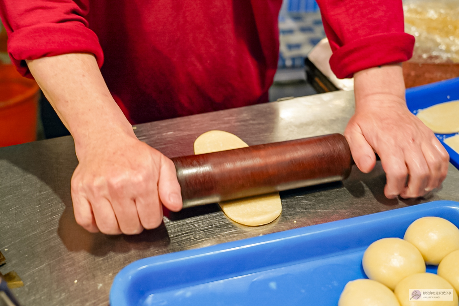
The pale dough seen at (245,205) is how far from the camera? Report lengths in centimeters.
50.4 centimeters
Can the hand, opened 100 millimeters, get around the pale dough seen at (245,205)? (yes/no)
yes
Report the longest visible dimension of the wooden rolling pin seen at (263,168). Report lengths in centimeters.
19.4 centimeters
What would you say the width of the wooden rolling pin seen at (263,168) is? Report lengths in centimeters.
5.5 centimeters
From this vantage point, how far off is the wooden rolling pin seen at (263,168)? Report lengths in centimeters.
48.0 centimeters
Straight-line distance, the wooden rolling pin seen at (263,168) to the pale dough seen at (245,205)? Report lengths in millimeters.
54 millimeters
